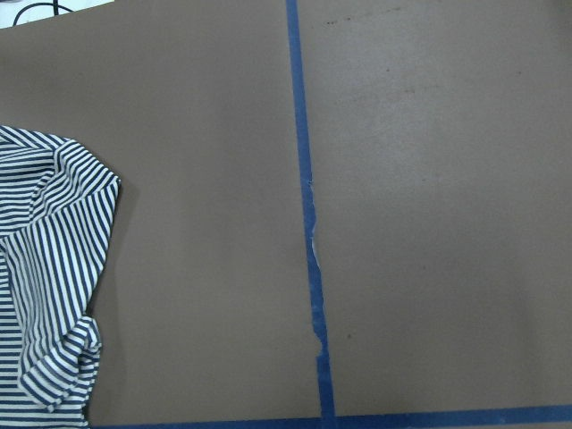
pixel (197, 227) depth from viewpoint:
345 mm
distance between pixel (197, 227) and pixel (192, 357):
103 mm
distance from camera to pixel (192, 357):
318 mm
